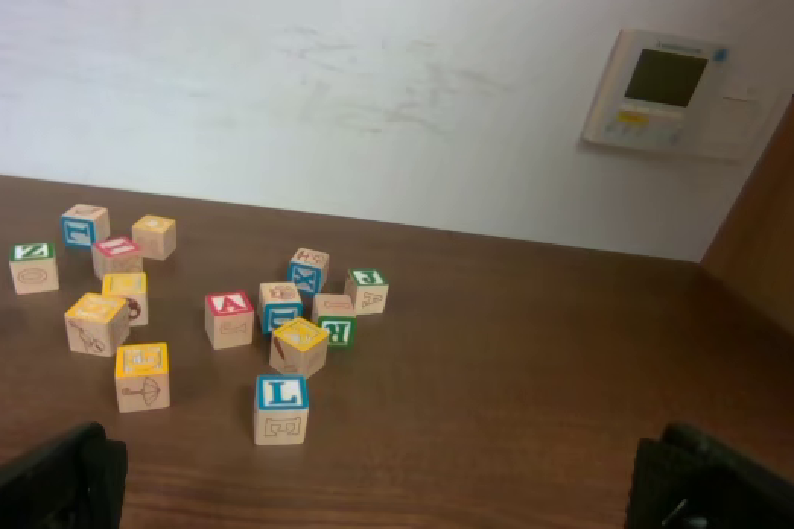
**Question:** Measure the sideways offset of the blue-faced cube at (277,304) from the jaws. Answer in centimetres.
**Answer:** left 6.1cm

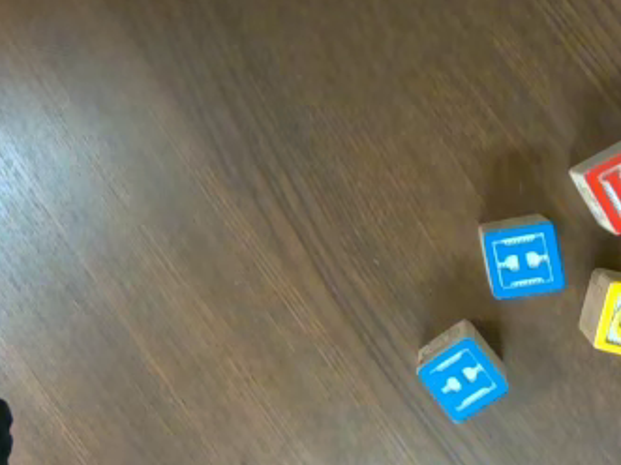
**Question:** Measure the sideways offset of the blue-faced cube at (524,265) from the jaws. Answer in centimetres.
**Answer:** right 9.2cm

